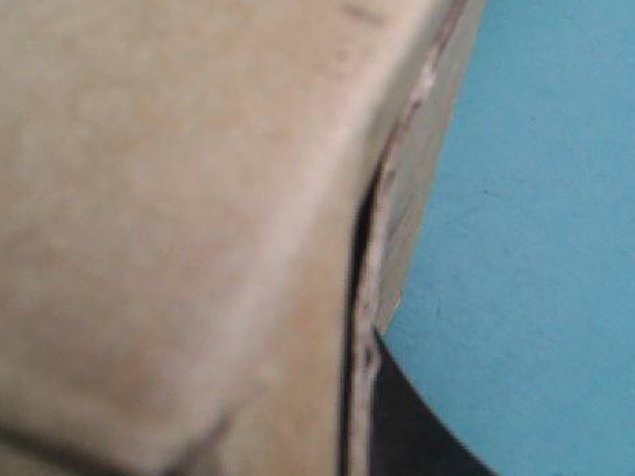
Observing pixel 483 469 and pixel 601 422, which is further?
pixel 601 422

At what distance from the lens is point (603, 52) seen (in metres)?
0.296

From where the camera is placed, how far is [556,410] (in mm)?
270

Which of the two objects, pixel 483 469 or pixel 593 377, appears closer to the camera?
pixel 483 469

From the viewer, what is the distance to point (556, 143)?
28.9cm

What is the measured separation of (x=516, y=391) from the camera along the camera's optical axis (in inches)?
10.68

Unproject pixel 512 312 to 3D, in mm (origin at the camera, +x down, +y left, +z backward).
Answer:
(30, -79, -277)

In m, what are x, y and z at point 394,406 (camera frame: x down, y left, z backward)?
(0.022, -0.010, -0.091)

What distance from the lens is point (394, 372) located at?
10.2 cm

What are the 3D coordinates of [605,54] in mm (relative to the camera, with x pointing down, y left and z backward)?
(-82, -128, -296)

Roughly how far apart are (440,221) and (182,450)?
223 millimetres

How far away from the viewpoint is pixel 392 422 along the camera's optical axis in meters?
0.087

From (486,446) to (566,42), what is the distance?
6.97 inches

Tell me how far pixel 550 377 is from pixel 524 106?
0.115 m

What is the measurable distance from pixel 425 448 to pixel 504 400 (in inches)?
7.99

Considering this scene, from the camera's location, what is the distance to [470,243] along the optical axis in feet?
0.926

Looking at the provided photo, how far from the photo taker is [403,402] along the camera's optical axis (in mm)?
92

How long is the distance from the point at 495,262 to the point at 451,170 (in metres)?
0.043

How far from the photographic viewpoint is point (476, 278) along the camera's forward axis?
279 millimetres

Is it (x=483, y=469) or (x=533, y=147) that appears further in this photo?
(x=533, y=147)

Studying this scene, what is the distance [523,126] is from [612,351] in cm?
10.0
